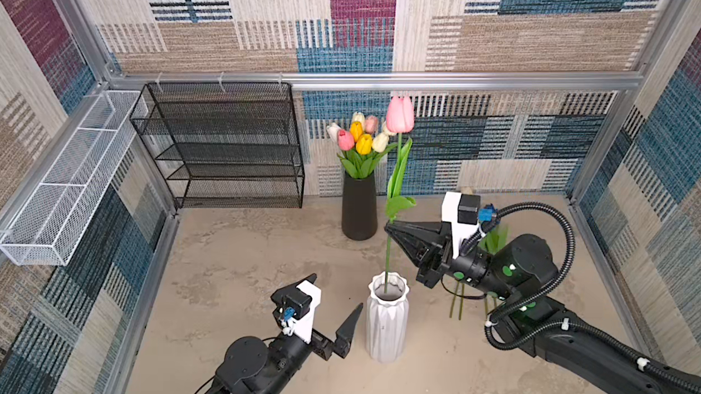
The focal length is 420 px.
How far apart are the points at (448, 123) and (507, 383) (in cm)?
65.0
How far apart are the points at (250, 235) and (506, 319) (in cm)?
77.2
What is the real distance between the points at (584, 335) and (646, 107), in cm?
72.7
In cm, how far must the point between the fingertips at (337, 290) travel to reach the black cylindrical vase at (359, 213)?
44.9
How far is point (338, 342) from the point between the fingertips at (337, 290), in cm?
9.5
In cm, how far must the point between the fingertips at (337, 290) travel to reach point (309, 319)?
11.5
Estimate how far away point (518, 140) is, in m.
1.153
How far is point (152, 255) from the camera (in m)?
1.158
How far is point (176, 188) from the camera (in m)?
1.226
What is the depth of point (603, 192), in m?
1.166
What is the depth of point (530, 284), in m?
0.550
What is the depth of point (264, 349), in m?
0.548
